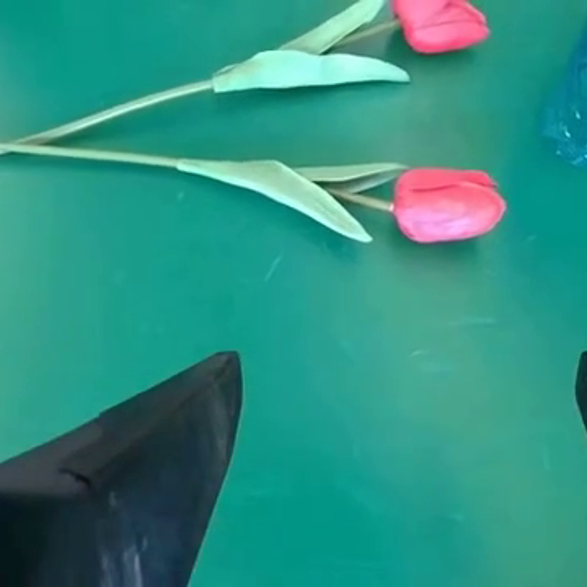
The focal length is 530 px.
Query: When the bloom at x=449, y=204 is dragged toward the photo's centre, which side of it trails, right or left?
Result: right
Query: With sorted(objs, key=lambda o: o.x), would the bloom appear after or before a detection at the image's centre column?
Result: after
